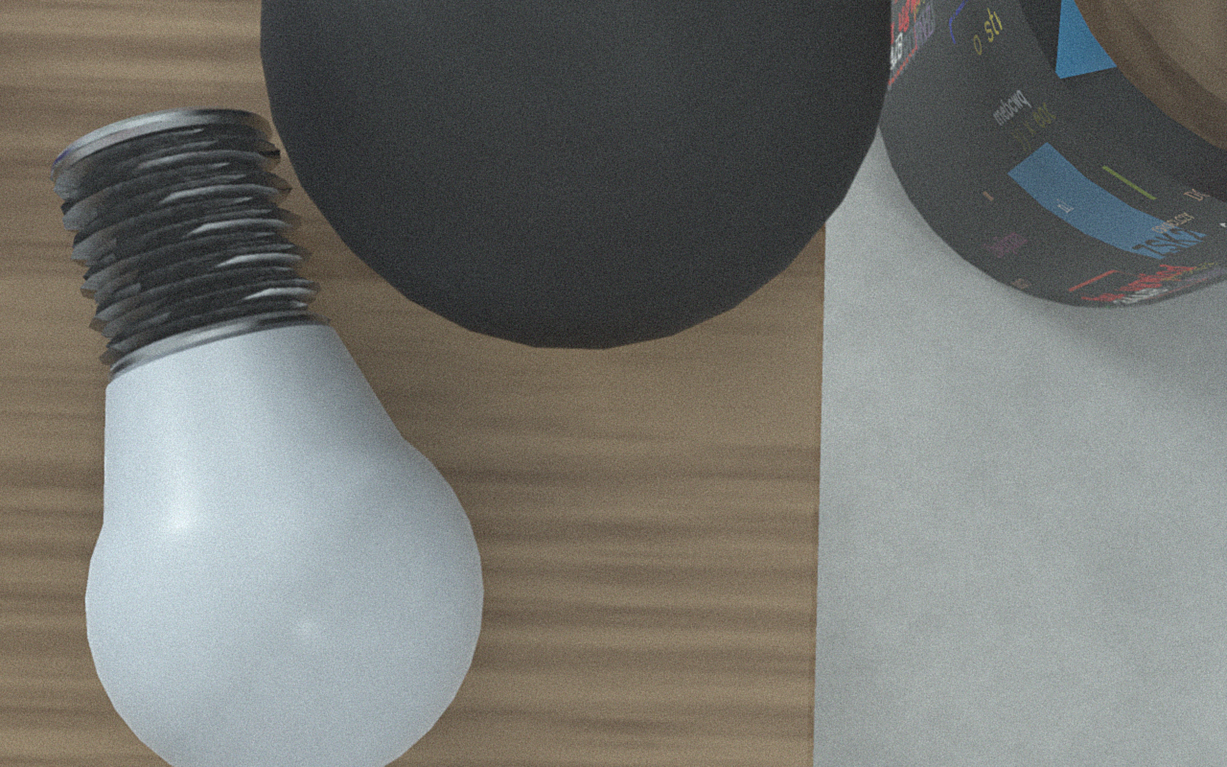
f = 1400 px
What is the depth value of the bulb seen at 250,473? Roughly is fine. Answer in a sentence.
The bulb seen at 250,473 lies at roughly 14cm from the camera.

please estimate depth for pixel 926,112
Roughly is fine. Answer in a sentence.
The camera is separated from pixel 926,112 by 23cm.

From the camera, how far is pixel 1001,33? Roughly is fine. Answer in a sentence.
Pixel 1001,33 sits 19cm from the camera.

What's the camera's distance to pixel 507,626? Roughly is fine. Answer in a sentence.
The distance from the camera to pixel 507,626 is 18cm.

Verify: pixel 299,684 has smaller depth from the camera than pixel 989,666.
yes

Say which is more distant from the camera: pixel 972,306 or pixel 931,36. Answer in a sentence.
Of pixel 972,306 and pixel 931,36, the one with the larger depth is pixel 972,306.

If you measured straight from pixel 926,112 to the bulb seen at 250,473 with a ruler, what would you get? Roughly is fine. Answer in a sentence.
From pixel 926,112 to the bulb seen at 250,473 it is 14cm.

